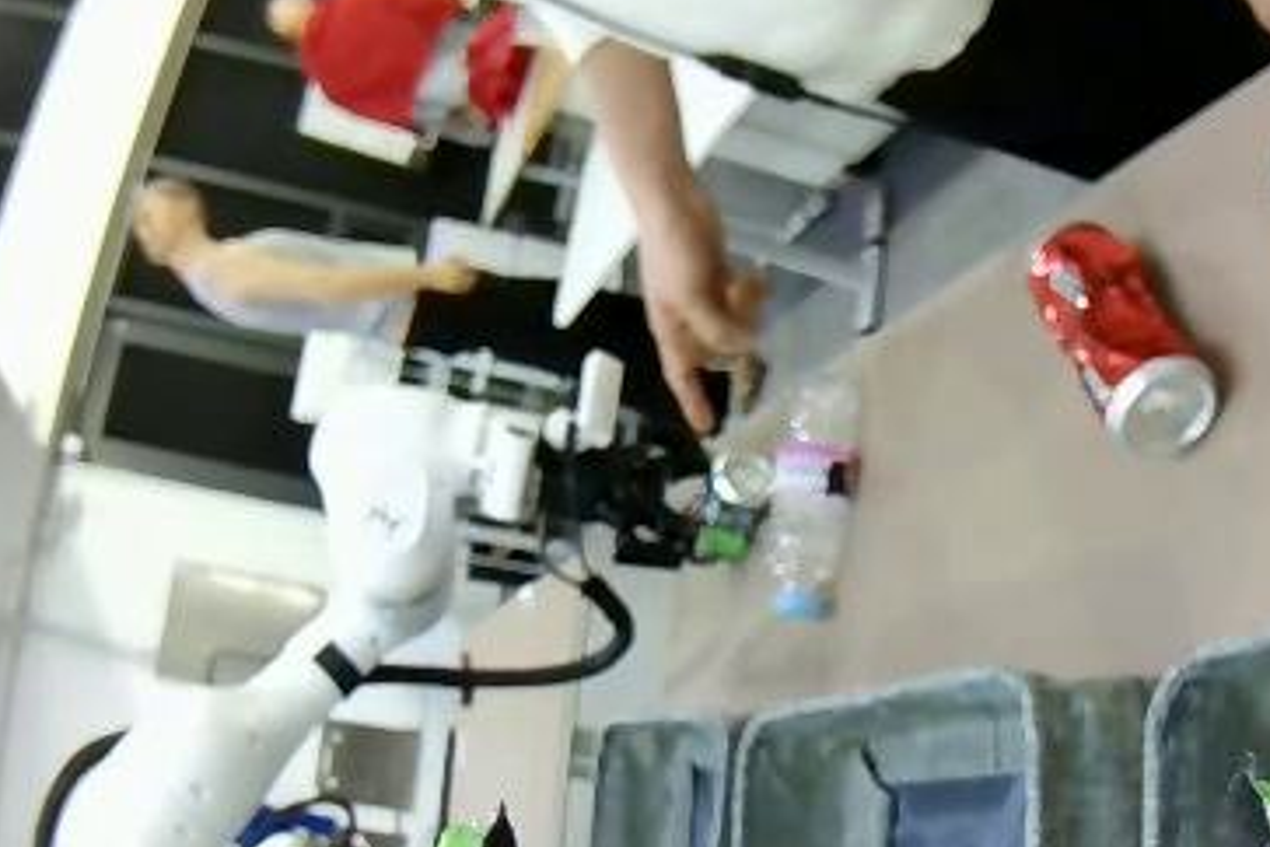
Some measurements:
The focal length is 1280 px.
How wide is the red can from the gripper's point of view (centimeters)? A rough figure will do. Digits only.
Answer: 5
The red can — depth (centimeters)? A rough figure will do. Digits only.
Answer: 53
